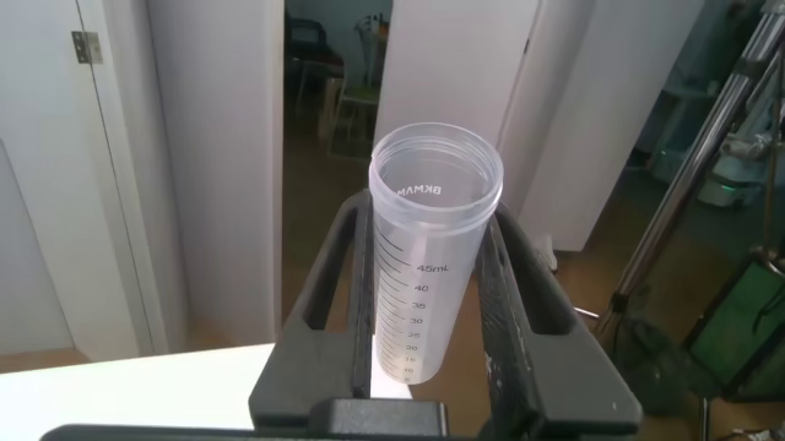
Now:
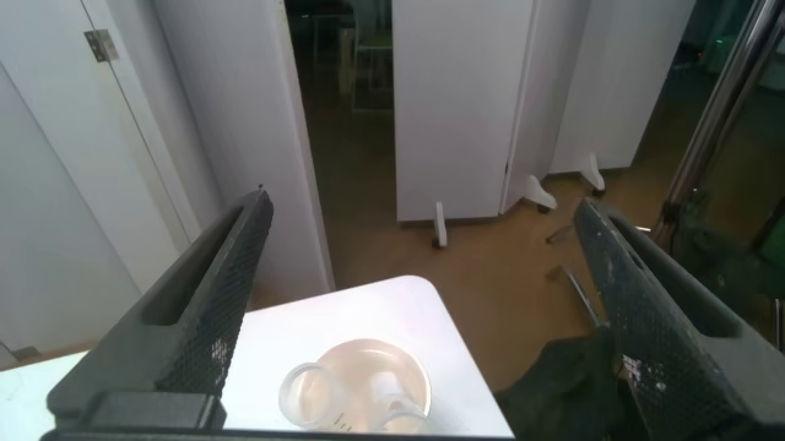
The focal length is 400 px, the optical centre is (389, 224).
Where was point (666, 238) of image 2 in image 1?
[612, 327]
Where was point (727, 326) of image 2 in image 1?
on the gripper
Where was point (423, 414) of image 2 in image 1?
out of view
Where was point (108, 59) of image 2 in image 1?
[91, 62]
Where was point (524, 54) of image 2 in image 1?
[499, 133]
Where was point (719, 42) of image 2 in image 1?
[663, 153]
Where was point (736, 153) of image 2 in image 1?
[673, 254]
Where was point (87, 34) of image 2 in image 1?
[75, 34]
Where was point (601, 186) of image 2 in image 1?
[554, 266]
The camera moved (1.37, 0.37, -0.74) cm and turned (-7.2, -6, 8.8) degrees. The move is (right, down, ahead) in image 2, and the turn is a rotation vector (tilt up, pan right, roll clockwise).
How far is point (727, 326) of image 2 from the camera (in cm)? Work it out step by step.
In image 1: it moves with the camera, so can't triangulate
Estimated depth ≈ 7.7 cm
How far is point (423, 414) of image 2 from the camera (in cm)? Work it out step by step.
In image 1: out of view, so can't triangulate
Estimated depth ≈ 22.0 cm
